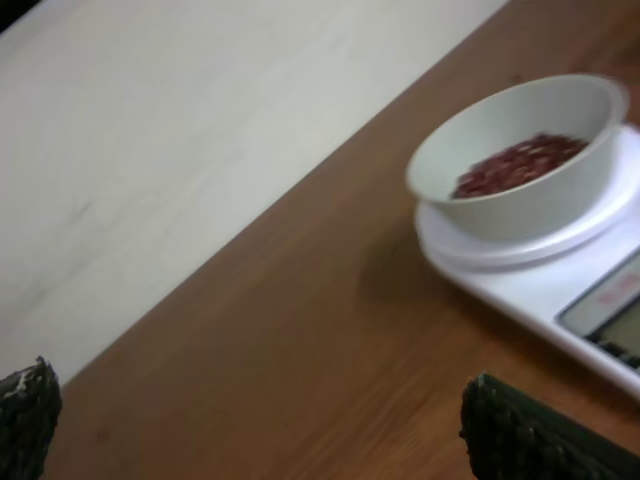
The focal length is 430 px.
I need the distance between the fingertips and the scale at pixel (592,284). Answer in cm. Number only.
22.1
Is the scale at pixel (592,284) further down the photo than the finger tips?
no
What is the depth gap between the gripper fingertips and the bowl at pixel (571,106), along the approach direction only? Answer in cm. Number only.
21.6
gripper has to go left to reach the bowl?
no
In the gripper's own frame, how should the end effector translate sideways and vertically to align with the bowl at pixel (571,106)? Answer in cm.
19.5 to the right, 2.9 up
